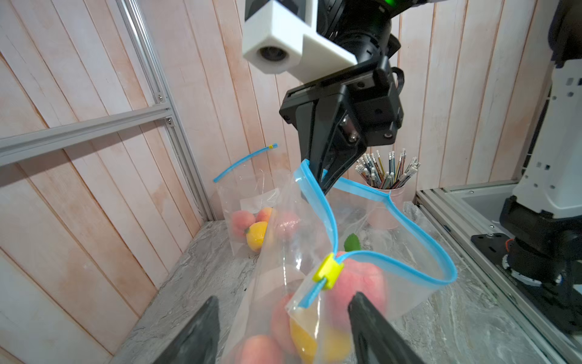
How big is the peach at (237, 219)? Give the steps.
Real span: about 6.2 cm
Opposite edges: (230, 214), (248, 227)
Span in pixels = sqrt((248 - 230)^2 + (227 - 214)^2) = 22 px
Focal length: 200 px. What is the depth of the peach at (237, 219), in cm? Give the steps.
Depth = focal length * real span / span in pixels = 200 * 6.2 / 22 = 56.4 cm
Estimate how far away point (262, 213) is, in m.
0.57
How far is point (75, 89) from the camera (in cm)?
37.7
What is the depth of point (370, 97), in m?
0.16
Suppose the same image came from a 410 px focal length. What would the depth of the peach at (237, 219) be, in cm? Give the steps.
Depth = focal length * real span / span in pixels = 410 * 6.2 / 22 = 115.5 cm
